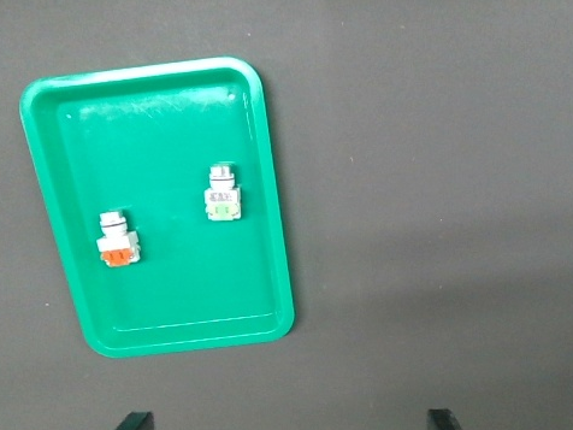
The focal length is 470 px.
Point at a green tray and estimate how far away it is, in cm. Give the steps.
Pixel: (128, 140)
Edges: (137, 68), (176, 350)
Size in the image = √((176 - 137)² + (350 - 68)²) = 285 px
Actual size ≈ 32.9 cm
Depth = focal length × actual size / size in the image = 470 × 32.9 / 285 = 54.3 cm
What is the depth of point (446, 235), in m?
0.576
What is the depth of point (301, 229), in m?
0.570
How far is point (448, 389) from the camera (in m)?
0.641
